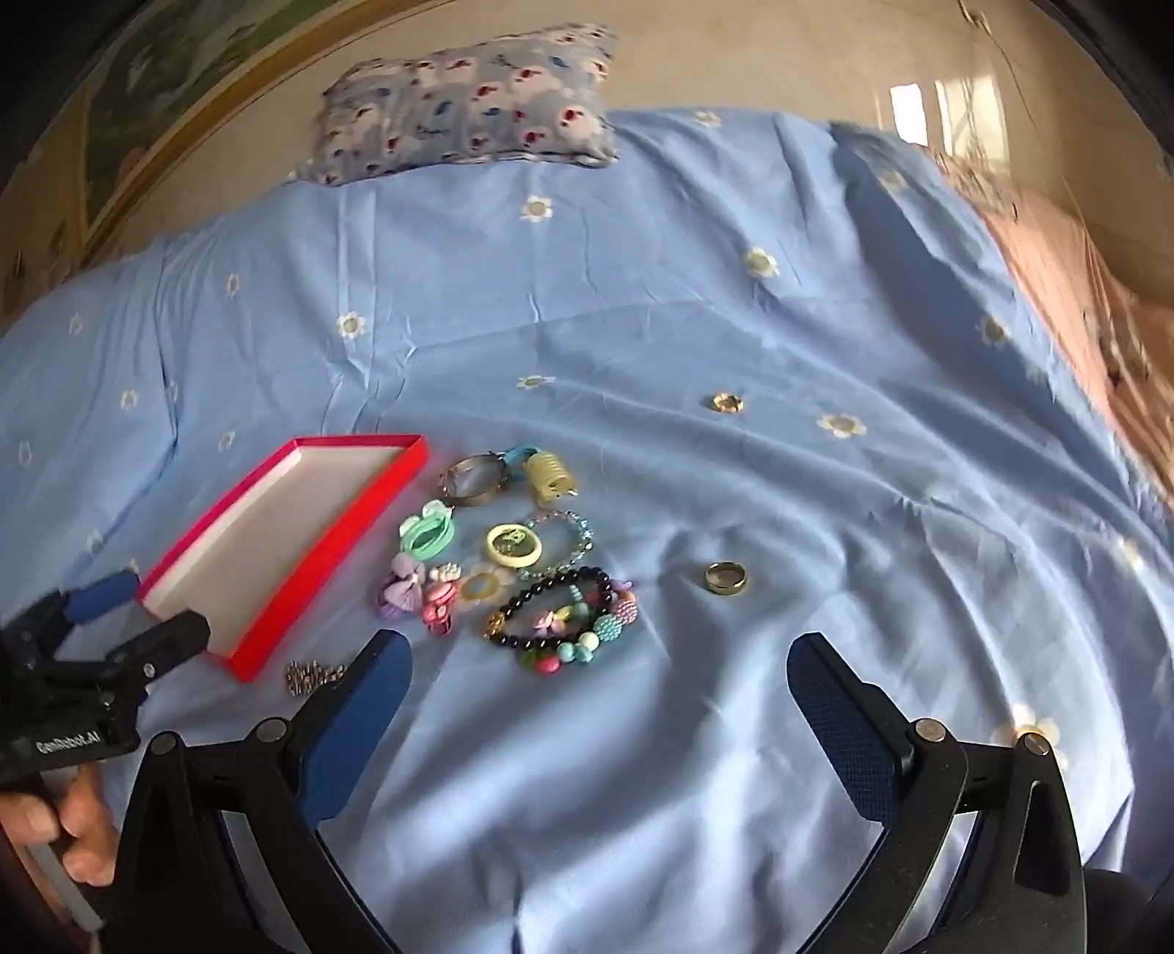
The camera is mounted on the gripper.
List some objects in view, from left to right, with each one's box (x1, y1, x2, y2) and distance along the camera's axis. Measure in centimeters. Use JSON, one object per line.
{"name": "red box", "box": [139, 435, 428, 680], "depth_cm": 31.7}
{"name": "silver chain", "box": [285, 660, 346, 697], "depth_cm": 21.2}
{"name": "purple hair tie", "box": [377, 552, 426, 618], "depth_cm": 25.1}
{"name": "pink hair tie", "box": [421, 581, 458, 636], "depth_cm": 23.6}
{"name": "metal bangle", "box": [440, 453, 510, 506], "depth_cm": 36.2}
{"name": "colorful bead bracelet", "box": [483, 567, 623, 674], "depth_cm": 21.3}
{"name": "black bead bracelet", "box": [483, 567, 615, 652], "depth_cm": 22.6}
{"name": "gold ring", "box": [704, 561, 748, 596], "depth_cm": 23.8}
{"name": "gold ring", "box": [710, 392, 744, 414], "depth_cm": 40.8}

